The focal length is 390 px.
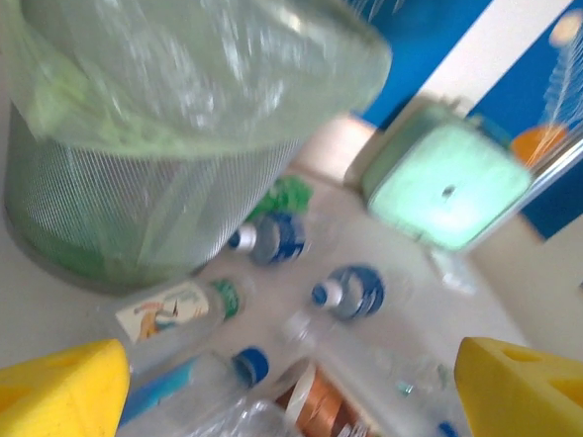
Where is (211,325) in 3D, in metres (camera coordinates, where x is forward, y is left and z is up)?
(0.321, 0.066, -0.089)

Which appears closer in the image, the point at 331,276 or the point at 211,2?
the point at 211,2

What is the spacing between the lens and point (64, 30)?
188 millimetres

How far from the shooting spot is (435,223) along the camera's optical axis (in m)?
0.777

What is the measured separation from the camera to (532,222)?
2.889ft

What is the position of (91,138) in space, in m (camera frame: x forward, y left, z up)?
(0.227, 0.119, 0.047)

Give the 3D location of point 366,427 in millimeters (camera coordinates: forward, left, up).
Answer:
(329, -63, -177)

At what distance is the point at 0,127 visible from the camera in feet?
1.350

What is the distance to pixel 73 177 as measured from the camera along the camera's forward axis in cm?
26.3

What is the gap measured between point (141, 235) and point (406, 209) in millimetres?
566

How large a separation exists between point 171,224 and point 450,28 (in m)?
0.576

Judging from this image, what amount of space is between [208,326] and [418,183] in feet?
1.713

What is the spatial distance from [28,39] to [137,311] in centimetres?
18.4

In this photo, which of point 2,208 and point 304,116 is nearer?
point 304,116

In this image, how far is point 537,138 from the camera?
82.5 centimetres

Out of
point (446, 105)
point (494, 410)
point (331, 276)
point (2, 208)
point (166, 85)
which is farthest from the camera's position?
point (446, 105)

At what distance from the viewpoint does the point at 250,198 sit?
326 millimetres

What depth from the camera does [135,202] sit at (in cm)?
27.2

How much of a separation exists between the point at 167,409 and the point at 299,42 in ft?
0.787

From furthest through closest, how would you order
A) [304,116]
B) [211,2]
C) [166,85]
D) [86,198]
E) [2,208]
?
[2,208] > [86,198] > [304,116] > [166,85] > [211,2]

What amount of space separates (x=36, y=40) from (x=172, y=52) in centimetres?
7.9

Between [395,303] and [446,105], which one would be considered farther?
[446,105]

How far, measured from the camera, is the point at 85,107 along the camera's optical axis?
21.3cm
